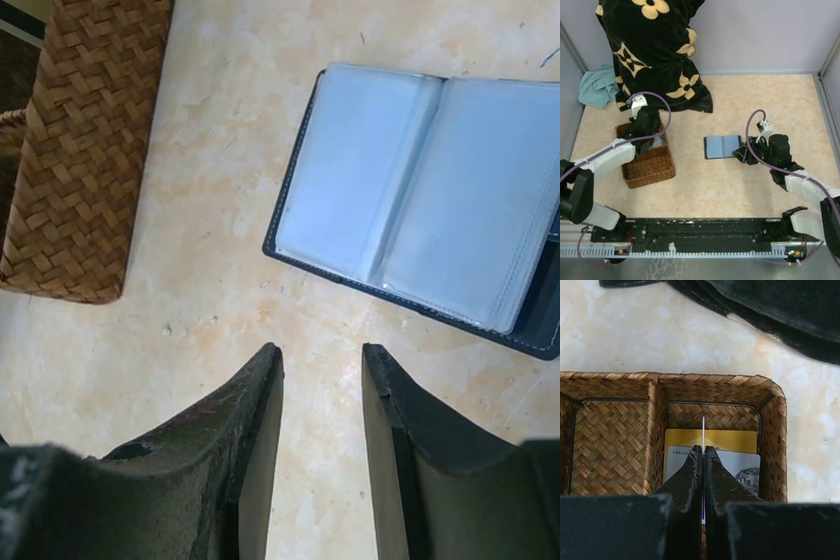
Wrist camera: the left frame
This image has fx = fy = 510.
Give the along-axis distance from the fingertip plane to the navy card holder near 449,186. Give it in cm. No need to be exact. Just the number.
8
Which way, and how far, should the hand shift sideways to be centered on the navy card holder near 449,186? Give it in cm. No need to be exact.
right: 5
